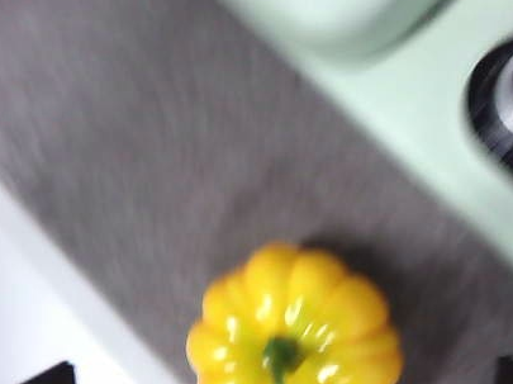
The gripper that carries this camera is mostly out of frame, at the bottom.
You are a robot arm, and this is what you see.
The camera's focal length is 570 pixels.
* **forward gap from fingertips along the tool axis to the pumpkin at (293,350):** 76mm
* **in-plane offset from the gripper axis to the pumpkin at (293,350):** Right: 2mm, down: 41mm
